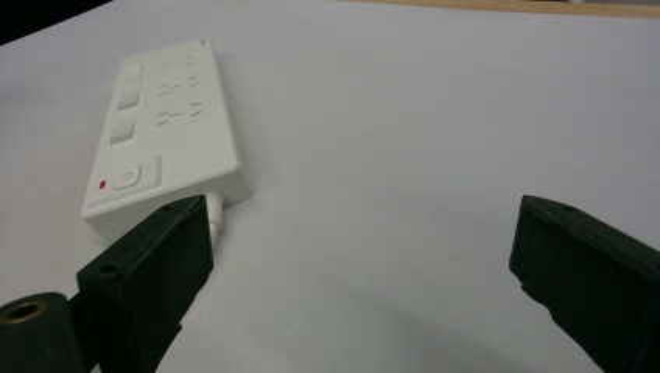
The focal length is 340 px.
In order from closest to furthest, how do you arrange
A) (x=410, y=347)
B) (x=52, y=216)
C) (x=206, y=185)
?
(x=410, y=347) → (x=206, y=185) → (x=52, y=216)

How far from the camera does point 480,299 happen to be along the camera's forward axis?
5.56 inches

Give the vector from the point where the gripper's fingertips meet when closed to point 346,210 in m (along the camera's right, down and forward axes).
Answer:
(0.000, 0.007, 0.072)

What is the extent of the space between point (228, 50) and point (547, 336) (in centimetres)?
36.6

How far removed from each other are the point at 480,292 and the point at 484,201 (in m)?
0.053

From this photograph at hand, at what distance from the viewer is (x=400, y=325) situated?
13.8cm

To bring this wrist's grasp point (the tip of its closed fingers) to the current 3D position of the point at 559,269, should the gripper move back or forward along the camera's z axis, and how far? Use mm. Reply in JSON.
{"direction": "back", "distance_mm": 36}

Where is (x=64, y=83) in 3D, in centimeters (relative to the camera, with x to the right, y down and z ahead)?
(-28.1, -11.0, 35.7)

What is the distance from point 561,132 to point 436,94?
8.6cm

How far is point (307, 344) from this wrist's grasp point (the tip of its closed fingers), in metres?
0.065

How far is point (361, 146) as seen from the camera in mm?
221

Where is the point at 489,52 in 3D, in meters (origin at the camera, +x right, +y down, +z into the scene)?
(0.138, -0.116, 0.290)

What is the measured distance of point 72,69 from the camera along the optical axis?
1.254 feet

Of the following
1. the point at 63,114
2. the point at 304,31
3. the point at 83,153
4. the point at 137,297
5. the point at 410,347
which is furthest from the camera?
the point at 304,31

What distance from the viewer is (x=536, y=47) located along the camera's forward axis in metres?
0.286

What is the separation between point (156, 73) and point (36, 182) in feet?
0.394

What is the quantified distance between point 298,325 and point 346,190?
0.080 m

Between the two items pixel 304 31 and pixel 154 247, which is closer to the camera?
pixel 154 247

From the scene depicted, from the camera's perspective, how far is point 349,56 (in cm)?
31.5

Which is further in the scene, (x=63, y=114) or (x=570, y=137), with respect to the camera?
(x=63, y=114)

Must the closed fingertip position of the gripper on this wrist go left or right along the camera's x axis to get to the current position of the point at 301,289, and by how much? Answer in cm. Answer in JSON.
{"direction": "left", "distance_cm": 2.2}

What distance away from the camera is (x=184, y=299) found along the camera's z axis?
7.9cm

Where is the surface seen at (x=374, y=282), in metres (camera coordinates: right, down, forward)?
(0.020, 0.043, 0.153)

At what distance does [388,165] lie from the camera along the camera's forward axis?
205 millimetres

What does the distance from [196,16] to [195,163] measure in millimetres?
366

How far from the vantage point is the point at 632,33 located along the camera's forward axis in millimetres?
282

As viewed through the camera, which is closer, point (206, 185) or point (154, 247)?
point (154, 247)
